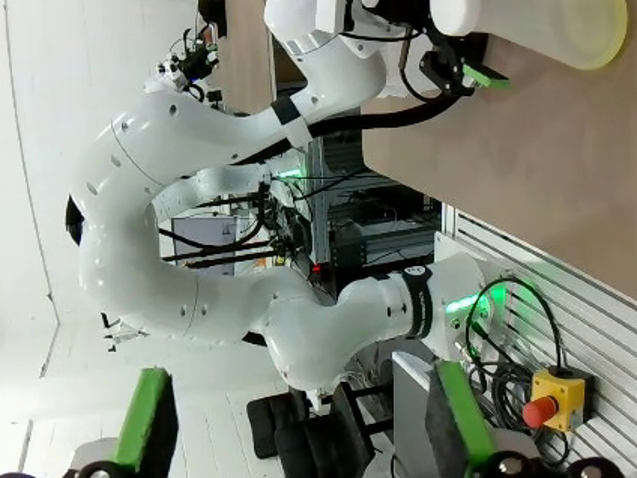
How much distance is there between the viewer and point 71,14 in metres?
3.197

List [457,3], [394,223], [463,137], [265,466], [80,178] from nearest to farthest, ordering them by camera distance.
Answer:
[457,3] → [80,178] → [463,137] → [394,223] → [265,466]

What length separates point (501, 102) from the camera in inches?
24.15

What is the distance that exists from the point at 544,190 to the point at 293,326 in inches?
16.65

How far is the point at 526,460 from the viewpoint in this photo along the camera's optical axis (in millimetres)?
96

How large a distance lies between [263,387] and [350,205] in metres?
1.565

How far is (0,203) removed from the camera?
11.120ft

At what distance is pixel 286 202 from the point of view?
2.059 metres

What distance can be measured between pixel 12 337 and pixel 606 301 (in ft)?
13.342

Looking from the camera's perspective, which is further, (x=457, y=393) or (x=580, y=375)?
(x=580, y=375)

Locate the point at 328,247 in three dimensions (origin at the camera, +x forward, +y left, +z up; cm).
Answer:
(203.5, -3.7, -3.1)

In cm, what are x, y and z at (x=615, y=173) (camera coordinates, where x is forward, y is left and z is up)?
(45.9, -27.9, 6.0)

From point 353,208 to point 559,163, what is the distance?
74.13 inches

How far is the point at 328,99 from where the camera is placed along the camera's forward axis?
0.634m

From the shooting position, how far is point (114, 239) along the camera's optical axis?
640mm

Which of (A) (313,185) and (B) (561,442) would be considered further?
(A) (313,185)

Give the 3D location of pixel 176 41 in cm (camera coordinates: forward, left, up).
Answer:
(348.7, 96.0, 135.9)

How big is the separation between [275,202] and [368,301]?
4.160ft

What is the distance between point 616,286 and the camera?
475 mm

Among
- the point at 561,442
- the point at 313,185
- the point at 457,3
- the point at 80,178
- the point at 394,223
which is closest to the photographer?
the point at 457,3

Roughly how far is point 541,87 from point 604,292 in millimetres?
299

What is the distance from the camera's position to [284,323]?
0.822m

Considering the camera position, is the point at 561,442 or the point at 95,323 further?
the point at 95,323
